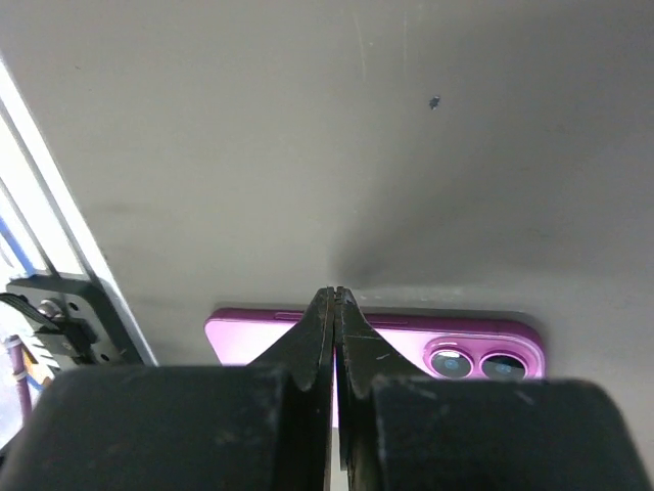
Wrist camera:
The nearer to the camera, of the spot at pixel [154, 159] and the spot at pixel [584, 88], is the spot at pixel [584, 88].
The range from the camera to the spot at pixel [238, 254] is 168 mm.
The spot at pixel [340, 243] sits 146 mm from the camera.
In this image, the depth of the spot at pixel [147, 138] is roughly 151 mm.
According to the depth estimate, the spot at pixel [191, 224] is 168 mm from the camera.
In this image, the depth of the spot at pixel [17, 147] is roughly 176 mm.
